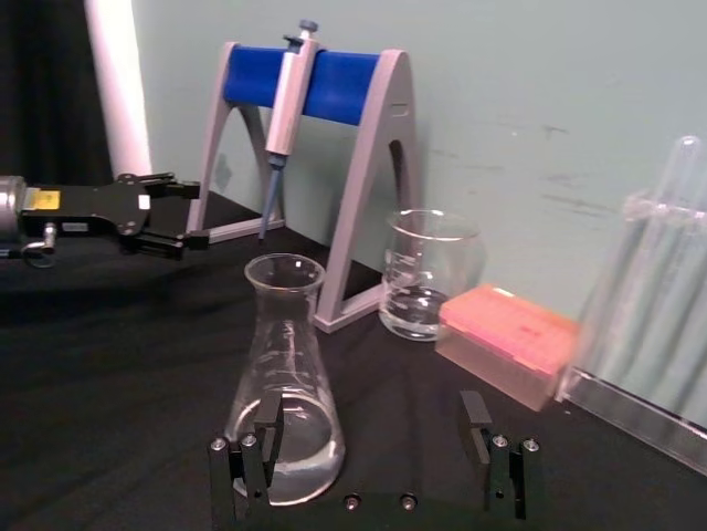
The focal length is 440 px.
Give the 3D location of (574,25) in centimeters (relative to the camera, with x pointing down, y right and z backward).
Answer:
(-20.1, 18.8, -36.2)

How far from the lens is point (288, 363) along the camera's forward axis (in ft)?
0.817

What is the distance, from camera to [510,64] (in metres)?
0.407

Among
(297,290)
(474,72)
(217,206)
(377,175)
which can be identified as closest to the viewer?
(297,290)

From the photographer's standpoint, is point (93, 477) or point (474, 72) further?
point (474, 72)

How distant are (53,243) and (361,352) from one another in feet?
0.926

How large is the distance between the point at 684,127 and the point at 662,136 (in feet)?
0.047

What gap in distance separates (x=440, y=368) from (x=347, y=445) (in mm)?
131

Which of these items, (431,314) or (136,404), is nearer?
(136,404)

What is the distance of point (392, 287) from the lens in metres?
0.444

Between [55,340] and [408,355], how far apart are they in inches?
13.16

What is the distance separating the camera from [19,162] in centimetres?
89.4

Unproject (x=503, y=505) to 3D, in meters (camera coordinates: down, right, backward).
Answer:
(0.066, 0.042, -0.118)

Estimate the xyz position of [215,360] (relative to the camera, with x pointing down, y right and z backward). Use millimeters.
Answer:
(86, -123, -397)

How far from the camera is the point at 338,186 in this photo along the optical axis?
2.044 ft

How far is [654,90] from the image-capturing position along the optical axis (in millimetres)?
334

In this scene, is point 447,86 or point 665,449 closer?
point 665,449

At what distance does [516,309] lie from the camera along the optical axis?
42.5cm

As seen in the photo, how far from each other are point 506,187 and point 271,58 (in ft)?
1.007

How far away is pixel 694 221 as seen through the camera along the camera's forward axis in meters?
0.303

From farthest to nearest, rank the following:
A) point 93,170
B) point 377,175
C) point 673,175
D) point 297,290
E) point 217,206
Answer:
point 93,170 > point 217,206 > point 377,175 > point 673,175 > point 297,290

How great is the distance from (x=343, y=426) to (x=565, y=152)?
30.9cm

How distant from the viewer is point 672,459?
1.091ft
